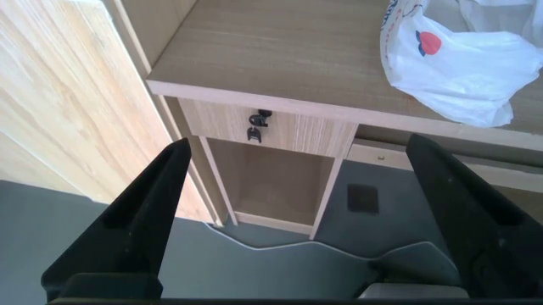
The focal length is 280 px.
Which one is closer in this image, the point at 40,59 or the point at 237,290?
the point at 40,59

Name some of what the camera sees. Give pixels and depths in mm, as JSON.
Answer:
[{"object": "small key", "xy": [259, 122], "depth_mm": 443}]

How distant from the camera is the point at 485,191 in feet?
0.292

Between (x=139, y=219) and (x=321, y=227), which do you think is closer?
(x=139, y=219)

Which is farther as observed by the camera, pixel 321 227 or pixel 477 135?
pixel 321 227

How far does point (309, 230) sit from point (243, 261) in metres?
0.248

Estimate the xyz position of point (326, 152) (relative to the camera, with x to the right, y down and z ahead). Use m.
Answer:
(0.104, -0.013, 0.510)

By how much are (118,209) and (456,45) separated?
1.121 feet

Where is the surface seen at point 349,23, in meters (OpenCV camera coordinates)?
(0.145, -0.243, 0.495)

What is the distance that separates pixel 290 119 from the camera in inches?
17.72

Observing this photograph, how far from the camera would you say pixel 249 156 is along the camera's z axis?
1.006 m

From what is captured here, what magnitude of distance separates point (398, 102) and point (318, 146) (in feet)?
0.509

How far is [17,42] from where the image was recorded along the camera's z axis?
1.362 ft

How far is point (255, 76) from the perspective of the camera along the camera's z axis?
421 mm

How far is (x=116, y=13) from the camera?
0.352 meters

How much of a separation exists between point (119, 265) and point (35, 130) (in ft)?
2.556

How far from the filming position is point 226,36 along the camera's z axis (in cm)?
47.6

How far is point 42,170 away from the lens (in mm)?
938
